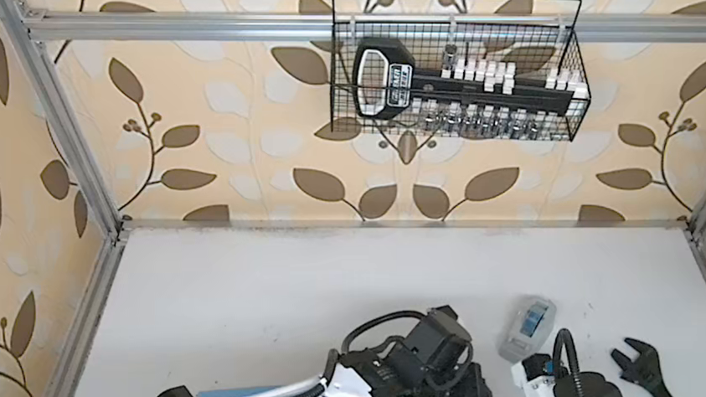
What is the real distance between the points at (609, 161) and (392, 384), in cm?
73.1
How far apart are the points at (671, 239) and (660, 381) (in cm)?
35.2
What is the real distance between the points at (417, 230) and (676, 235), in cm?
51.0
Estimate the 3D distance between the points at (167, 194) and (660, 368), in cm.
95.0
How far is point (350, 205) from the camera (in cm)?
123.4
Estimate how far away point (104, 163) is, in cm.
116.0
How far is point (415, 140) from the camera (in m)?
1.115
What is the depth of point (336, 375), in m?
0.612
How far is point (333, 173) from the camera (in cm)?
117.6
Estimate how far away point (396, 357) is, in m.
0.687
